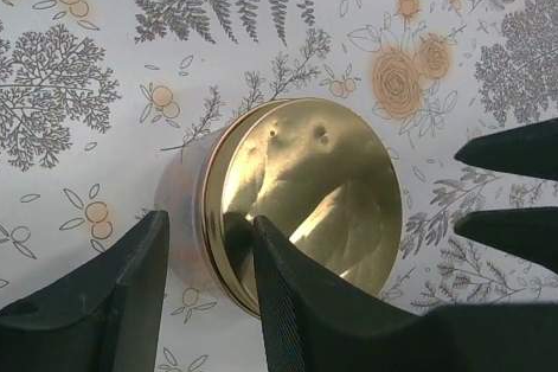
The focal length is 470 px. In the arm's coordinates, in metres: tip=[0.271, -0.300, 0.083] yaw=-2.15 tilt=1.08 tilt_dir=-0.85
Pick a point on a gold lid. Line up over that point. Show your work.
Gold lid: at (300, 164)
Where the gripper would land: (206, 225)
Error right in the image: about 0.033 m
Error up in the image: about 0.022 m
Image right, in the arm's axes = (cos(yaw), sin(yaw)) = (cos(-2.15), sin(-2.15)) = (-0.547, -0.837)
Image up, in the arm's axes = (-sin(yaw), cos(yaw)) = (0.837, -0.547)
Move = error right * image right + error up * image up = 0.033 * (-0.547, -0.837) + 0.022 * (0.837, -0.547) = (0.000, -0.040) m
New position = tip + move = (0.271, -0.300) + (0.000, -0.040) = (0.271, -0.340) m
Distance to move = sqrt(0.000^2 + (-0.040)^2) = 0.040 m
Already lined up (within 0.02 m)? 0.040 >= 0.02, so no
